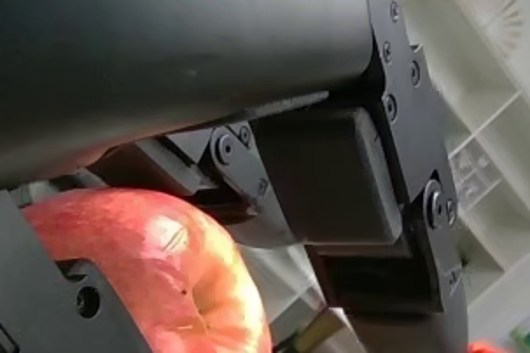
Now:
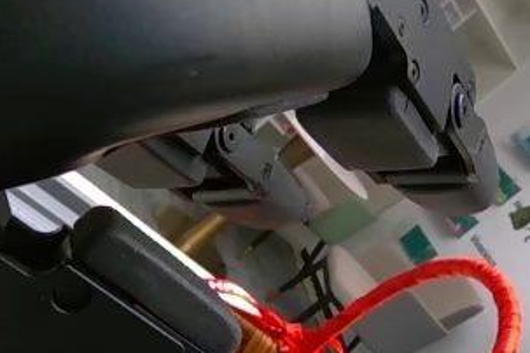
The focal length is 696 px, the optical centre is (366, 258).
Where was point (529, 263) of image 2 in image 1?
out of view
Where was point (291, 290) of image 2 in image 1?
out of view
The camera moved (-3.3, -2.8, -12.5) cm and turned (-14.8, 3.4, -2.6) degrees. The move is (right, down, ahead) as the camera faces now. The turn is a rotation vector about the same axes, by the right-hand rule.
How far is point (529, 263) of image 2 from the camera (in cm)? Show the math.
Match in image 1: out of view, so can't triangulate
Depth by eye ~ 320.6 cm
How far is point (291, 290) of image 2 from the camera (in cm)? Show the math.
Match in image 1: out of view, so can't triangulate
Depth by eye ~ 342.1 cm
